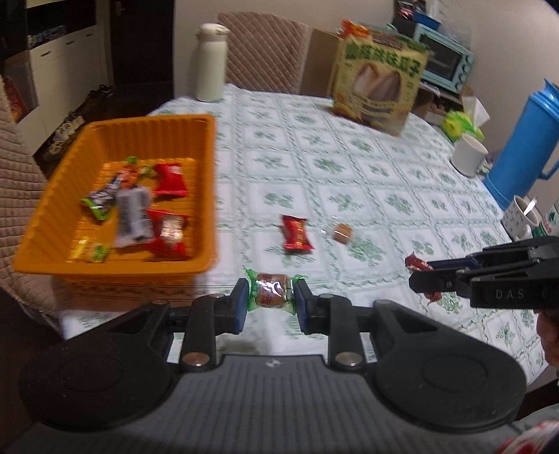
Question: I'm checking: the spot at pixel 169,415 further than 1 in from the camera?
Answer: yep

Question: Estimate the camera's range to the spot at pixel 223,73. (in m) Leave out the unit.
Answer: 0.524

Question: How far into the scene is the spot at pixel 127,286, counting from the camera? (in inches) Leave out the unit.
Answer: 9.2

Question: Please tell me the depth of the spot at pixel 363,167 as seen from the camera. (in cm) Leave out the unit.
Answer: 44.0

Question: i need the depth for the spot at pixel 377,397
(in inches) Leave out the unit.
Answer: 1.8

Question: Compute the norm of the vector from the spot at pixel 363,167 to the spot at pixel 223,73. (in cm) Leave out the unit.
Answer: 37.8

